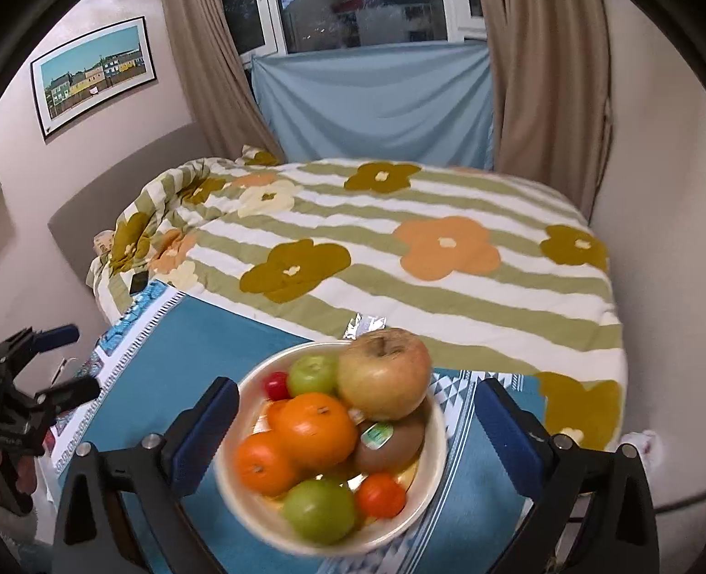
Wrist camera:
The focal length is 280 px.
(1) Camera-to-spot at pixel (396,223) range?
Solution: Approx. 79.6cm.
(2) What's the depth of the spot at pixel (387,262) in this frame?
Solution: Approx. 68.5cm.
(3) Let me know the depth of the spot at pixel (179,96).
Solution: Approx. 121.6cm.
(4) How far does the spot at pixel (543,116) lie from the point of view of this shot?
Solution: Approx. 79.2cm.
(5) Which has the larger depth value, the spot at pixel (394,374) or the spot at pixel (132,430)?
Solution: The spot at pixel (132,430).
(6) What is the distance between the camera and the spot at pixel (505,301)?
Solution: Approx. 54.3cm.
